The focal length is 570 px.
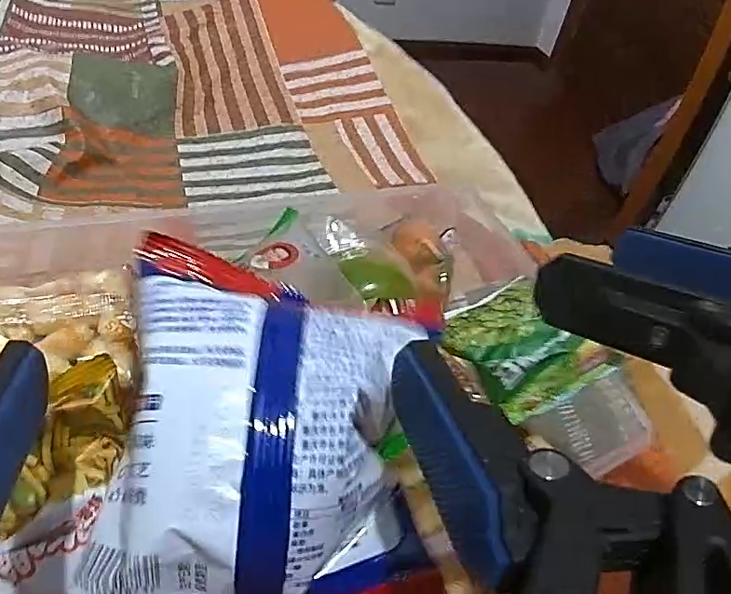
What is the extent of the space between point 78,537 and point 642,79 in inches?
85.50

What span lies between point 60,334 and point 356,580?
0.340ft

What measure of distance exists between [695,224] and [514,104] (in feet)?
3.085

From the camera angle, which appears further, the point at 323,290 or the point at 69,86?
the point at 69,86

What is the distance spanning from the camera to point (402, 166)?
518 mm

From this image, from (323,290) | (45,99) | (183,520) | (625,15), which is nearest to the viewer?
(183,520)

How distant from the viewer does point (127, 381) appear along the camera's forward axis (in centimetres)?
14.4

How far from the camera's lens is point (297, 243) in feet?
0.684

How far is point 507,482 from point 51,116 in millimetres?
473

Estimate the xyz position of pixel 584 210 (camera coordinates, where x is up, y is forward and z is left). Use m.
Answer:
(0.227, 1.614, -0.663)

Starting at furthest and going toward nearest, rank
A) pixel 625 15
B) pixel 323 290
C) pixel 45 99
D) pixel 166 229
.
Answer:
pixel 625 15, pixel 45 99, pixel 166 229, pixel 323 290

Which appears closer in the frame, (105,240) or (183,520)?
(183,520)

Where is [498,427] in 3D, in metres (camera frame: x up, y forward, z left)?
(-0.023, 0.096, -0.024)

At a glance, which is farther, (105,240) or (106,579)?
(105,240)

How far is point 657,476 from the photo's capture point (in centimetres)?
28.1

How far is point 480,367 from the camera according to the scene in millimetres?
213

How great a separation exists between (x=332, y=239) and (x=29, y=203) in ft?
0.854

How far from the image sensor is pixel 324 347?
0.440ft

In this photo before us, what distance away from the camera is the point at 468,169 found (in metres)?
0.553

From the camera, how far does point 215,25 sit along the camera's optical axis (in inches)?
23.61

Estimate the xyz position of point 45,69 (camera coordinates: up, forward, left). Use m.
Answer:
(0.205, 0.431, 0.287)

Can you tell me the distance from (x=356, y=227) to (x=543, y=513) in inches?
7.63

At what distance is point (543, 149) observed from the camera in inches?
70.53
